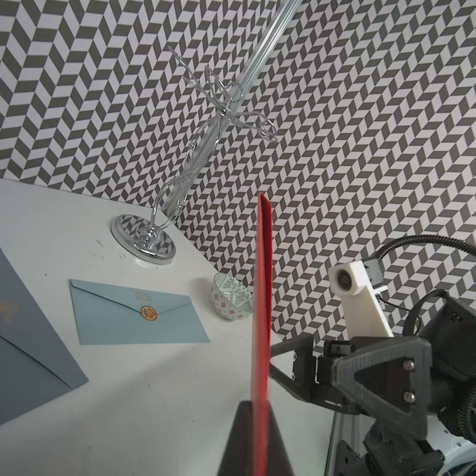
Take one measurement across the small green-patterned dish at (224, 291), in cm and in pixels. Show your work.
True size ≈ 9.9 cm
Edge pixels: (232, 277), (232, 320)
Size in the image = 320 - 277 = 43 px
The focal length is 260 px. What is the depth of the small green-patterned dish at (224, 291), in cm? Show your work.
Distance from the camera = focal length × true size / size in the image = 260 × 9.9 / 43 = 59.9 cm
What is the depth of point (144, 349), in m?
0.388
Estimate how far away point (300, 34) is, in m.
0.718
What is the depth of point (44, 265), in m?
0.386
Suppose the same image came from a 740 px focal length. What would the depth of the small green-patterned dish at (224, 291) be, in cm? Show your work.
Distance from the camera = focal length × true size / size in the image = 740 × 9.9 / 43 = 170.4 cm
